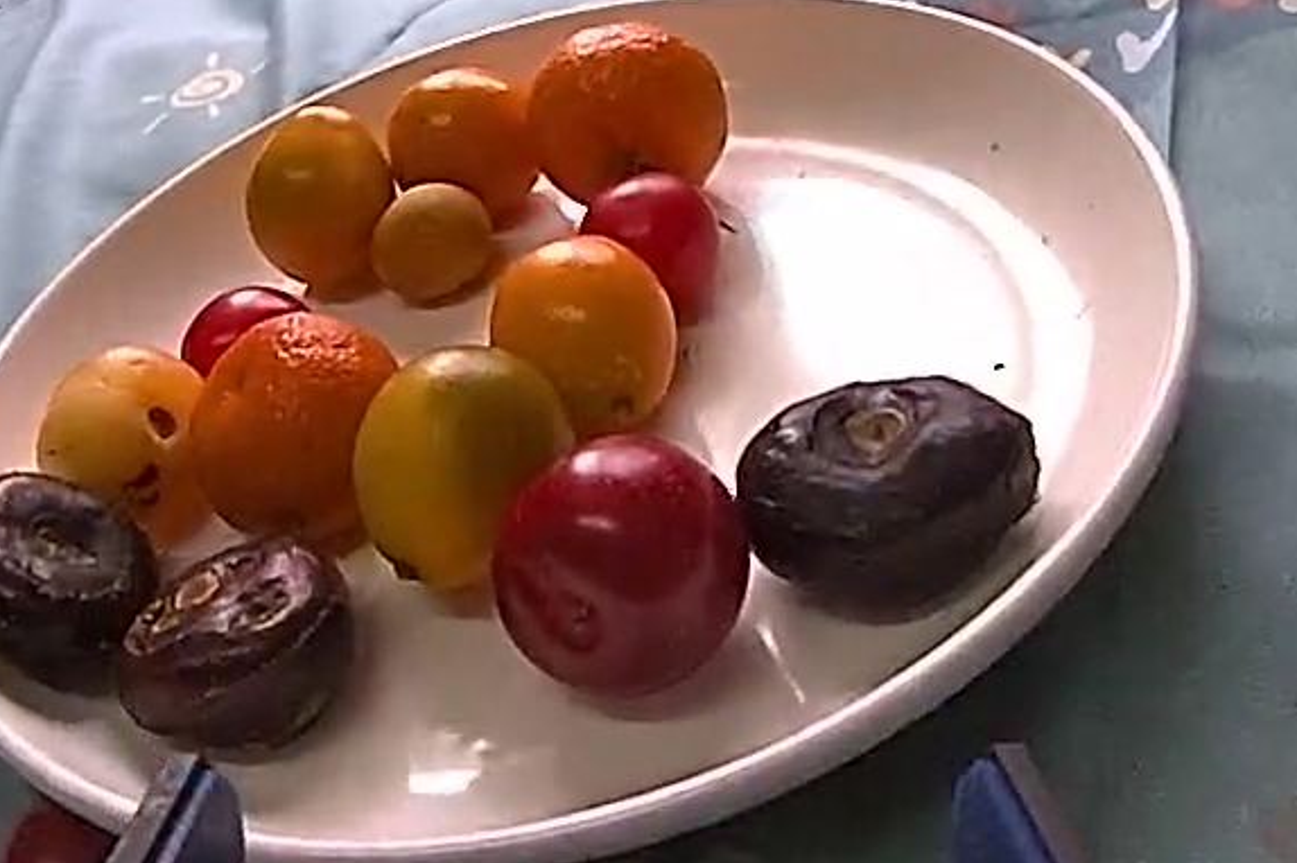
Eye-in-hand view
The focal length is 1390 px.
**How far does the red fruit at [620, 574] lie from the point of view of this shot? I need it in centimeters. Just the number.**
19.7

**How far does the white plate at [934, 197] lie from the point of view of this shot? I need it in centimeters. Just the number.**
29.8

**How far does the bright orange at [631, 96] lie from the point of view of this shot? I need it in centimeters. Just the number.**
30.0

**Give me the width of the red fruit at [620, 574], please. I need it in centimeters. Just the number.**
3.8

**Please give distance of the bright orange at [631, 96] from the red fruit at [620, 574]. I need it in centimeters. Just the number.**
13.8

